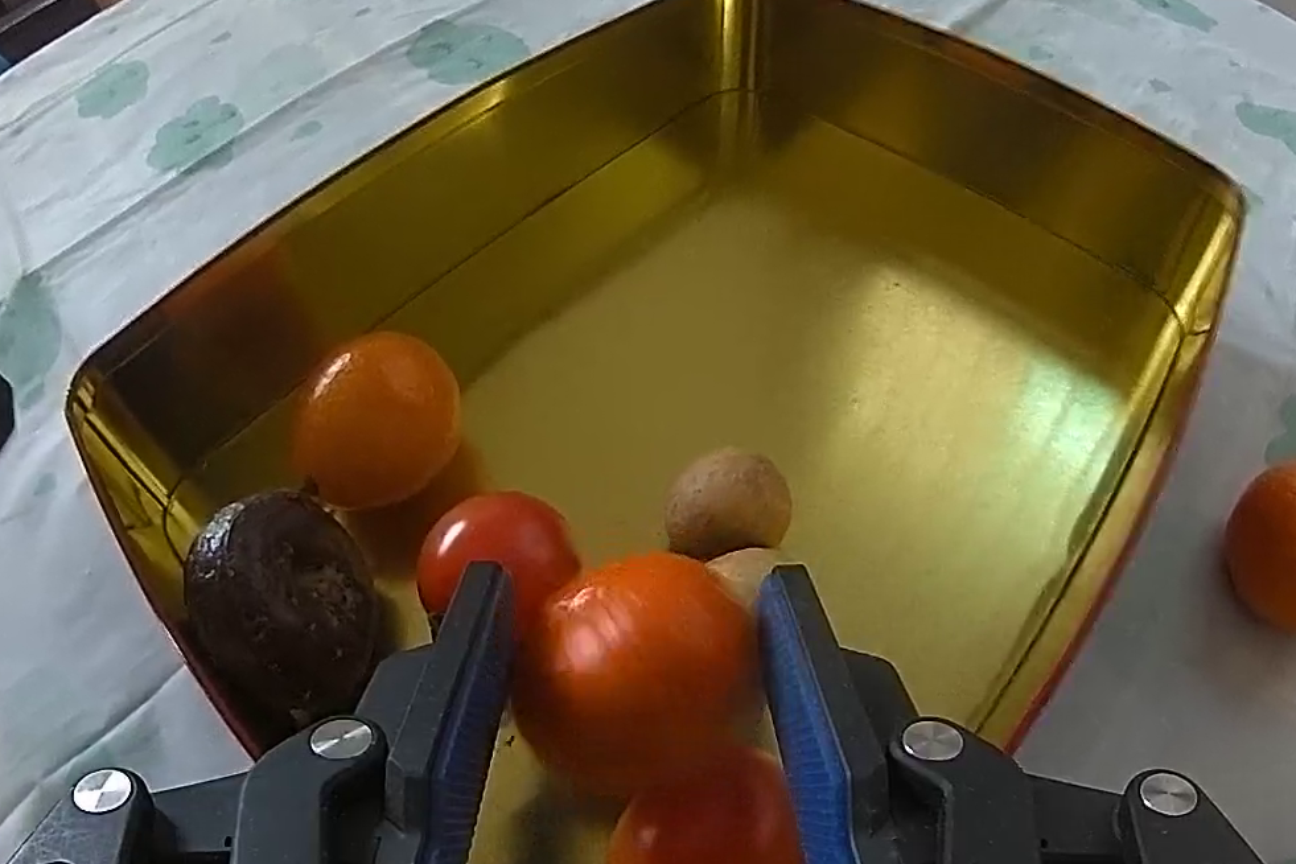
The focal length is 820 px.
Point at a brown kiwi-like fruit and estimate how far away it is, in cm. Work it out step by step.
Position in the image: (727, 502)
Edge pixels: (663, 515), (790, 490)
Size in pixels = √((790 − 663)² + (515 − 490)²) = 129 px
True size ≈ 2.5 cm
Distance = focal length × true size / size in pixels = 820 × 2.5 / 129 = 15.9 cm
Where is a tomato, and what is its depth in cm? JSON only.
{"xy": [507, 525], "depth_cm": 13.9}
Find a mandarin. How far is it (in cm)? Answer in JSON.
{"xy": [634, 667], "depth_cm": 9.5}
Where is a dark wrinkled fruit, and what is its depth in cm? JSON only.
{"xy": [276, 603], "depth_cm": 12.7}
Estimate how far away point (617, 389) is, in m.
0.196
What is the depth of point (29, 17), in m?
1.519
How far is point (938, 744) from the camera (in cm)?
7.5
